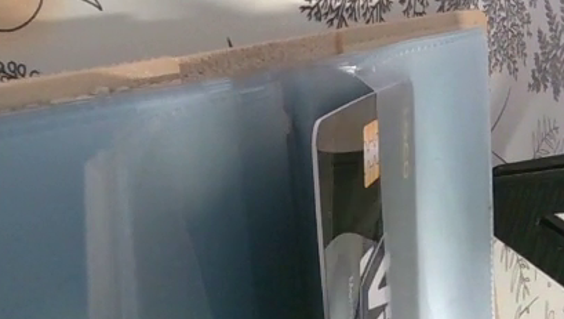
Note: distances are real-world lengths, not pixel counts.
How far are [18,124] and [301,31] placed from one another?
5.9 cm

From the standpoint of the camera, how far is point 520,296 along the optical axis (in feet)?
0.652

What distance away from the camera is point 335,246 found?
10.3 cm

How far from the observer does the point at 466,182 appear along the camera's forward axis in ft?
0.448

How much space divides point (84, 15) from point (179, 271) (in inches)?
1.58

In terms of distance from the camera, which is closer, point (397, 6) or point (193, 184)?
point (193, 184)

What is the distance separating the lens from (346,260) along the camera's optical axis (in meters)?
0.105

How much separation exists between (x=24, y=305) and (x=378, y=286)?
6.2 cm

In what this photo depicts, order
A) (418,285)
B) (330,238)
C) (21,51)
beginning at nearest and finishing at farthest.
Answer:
(21,51)
(330,238)
(418,285)

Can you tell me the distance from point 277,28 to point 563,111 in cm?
14.6

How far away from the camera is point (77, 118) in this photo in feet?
0.266

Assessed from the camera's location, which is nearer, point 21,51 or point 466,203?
point 21,51

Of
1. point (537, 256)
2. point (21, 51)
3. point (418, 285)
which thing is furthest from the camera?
point (537, 256)

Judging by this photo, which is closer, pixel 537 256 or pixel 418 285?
pixel 418 285

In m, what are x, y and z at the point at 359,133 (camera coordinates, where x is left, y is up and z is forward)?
(-0.014, 0.005, 0.107)

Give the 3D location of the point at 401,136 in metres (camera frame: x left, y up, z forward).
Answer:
(-0.024, 0.005, 0.117)

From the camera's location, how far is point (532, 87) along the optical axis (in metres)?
0.193

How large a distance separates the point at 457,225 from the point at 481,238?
1.3cm

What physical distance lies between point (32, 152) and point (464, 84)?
0.309 feet

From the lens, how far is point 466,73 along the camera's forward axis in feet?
0.444

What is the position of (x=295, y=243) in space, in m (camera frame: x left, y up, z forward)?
(-0.003, -0.015, 0.107)

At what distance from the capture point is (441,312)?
5.26 inches

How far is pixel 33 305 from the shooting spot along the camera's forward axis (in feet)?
0.256
